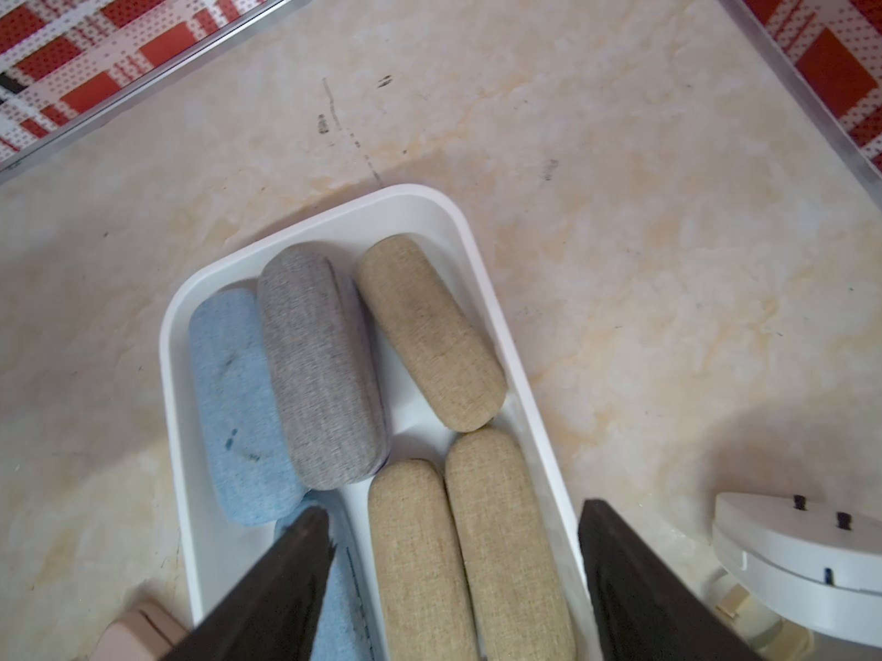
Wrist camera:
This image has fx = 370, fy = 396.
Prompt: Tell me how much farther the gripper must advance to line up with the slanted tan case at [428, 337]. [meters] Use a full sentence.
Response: In the pointing direction, the distance still to close between the jaws and the slanted tan case at [428, 337] is 0.19 m.

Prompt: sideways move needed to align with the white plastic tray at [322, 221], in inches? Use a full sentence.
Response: The TCP must translate sideways to align with the white plastic tray at [322, 221], by 4 in to the left.

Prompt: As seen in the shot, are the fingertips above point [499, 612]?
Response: Yes.

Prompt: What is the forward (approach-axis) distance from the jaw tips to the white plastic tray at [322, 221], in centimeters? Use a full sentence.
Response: The white plastic tray at [322, 221] lies ahead of the gripper tips, along the gripper axis, by 22 cm.

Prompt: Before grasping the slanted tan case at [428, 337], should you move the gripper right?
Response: No.

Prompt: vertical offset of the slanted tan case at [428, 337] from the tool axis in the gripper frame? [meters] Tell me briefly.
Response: You'd move 0.05 m down.

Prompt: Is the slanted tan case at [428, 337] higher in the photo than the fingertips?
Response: Yes.

